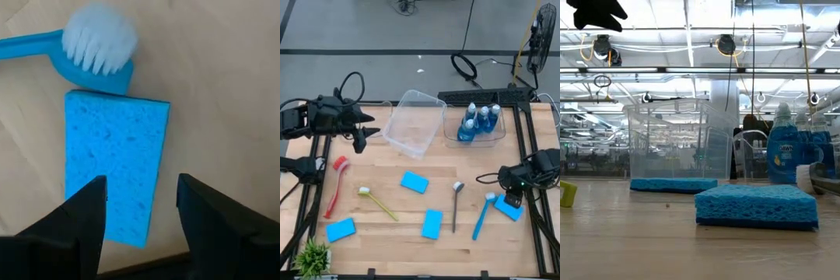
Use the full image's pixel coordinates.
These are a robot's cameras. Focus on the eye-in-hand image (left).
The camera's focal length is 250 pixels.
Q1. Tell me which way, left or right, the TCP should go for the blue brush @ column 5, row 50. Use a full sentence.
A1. Compared with the jaws, the blue brush @ column 5, row 50 is off to the left.

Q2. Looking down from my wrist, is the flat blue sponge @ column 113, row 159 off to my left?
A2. yes

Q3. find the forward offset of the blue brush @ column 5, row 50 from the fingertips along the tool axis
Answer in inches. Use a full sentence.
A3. Looking down the gripper's axis, the fingertips are behind the blue brush @ column 5, row 50 by 2.4 in.

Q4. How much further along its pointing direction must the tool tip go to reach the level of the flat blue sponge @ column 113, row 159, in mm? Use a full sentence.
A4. The gripper's remaining advance to be level with the flat blue sponge @ column 113, row 159 is 52 mm.

